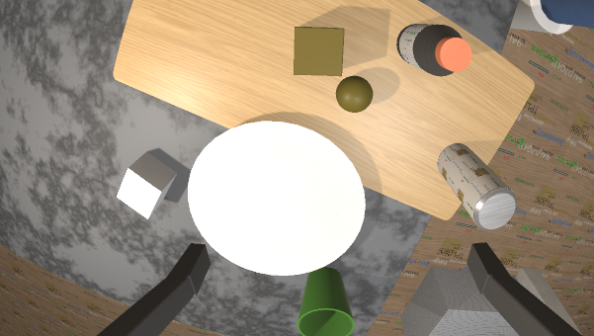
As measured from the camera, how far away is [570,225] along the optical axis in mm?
1269

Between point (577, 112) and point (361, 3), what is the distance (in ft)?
4.363

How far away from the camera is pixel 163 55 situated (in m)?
0.378

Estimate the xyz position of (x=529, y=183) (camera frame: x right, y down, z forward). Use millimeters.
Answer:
(1031, 67, 1186)

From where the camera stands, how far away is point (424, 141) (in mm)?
402

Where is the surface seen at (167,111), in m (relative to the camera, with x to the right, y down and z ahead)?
(-0.174, -0.075, 0.410)

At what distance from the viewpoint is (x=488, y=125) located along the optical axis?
384mm

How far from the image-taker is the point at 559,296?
1504mm

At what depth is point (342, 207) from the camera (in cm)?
43.8

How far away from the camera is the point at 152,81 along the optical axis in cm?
39.3

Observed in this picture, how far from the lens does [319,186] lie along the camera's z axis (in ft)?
1.430

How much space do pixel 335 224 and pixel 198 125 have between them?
23.2cm

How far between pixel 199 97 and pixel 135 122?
0.111 m

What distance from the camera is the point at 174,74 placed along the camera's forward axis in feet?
1.273

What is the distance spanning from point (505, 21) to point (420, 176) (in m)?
0.241

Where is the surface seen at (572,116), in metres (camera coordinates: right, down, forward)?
(1.179, -0.233, 1.035)
